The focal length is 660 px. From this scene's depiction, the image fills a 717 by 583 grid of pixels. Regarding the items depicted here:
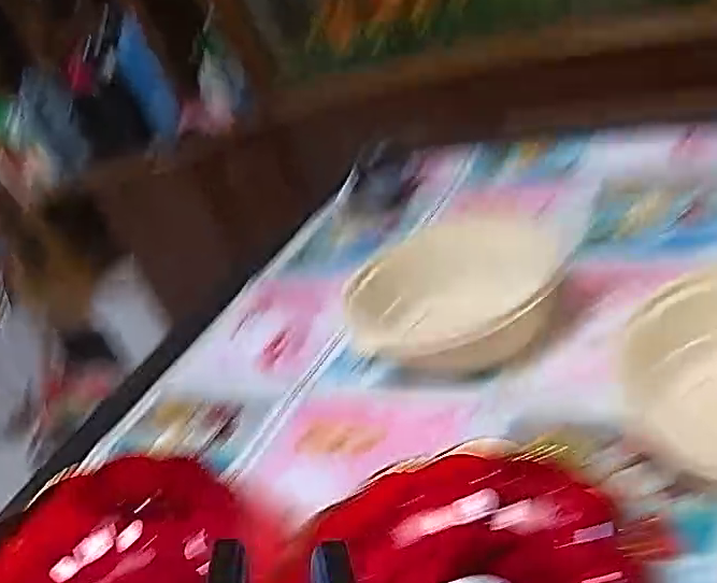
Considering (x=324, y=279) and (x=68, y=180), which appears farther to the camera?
(x=68, y=180)

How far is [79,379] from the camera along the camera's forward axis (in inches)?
93.66

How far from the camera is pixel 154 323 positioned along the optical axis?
202.2cm

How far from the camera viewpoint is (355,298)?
0.443 metres

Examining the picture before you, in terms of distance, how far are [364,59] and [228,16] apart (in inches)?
13.71

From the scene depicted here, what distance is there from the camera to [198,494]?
32.9cm

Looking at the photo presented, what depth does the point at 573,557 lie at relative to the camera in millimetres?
247

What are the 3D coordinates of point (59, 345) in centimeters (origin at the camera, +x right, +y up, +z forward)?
(-119.6, -19.9, 246.2)

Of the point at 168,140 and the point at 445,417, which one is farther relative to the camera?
the point at 168,140

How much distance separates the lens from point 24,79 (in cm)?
171.8

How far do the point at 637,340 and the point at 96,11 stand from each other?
6.378ft

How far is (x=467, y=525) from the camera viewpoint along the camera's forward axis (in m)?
0.279

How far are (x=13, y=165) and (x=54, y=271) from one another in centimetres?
45.0

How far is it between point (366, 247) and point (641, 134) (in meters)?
0.313

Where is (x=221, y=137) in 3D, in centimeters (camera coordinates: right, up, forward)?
(-32.8, 38.8, 158.8)

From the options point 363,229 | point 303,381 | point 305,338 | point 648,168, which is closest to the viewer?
point 303,381

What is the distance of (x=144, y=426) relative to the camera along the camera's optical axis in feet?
1.562

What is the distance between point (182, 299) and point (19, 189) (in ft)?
2.298

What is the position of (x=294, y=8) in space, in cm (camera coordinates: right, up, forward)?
(-13.6, 69.1, 149.7)

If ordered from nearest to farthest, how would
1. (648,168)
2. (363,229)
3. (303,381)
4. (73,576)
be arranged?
(73,576), (303,381), (648,168), (363,229)

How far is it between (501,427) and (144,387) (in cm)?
31.7

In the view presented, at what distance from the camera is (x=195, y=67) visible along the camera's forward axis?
5.396ft

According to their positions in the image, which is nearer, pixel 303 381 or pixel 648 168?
pixel 303 381
